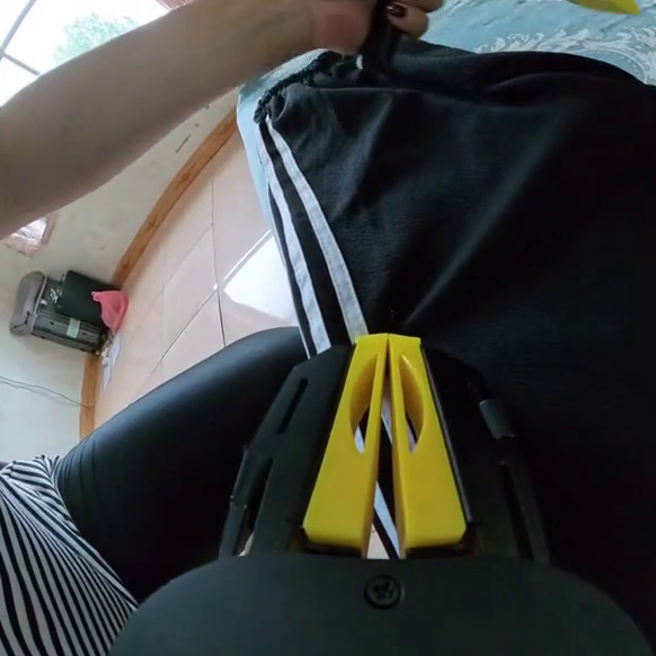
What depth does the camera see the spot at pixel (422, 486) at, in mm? 64 mm.
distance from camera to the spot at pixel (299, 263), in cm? 25.3 cm.
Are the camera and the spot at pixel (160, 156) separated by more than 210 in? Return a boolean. False
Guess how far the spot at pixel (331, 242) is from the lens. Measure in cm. 25.0 cm.
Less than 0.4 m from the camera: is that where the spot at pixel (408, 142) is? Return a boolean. True
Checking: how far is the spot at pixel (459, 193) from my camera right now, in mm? 192 mm.
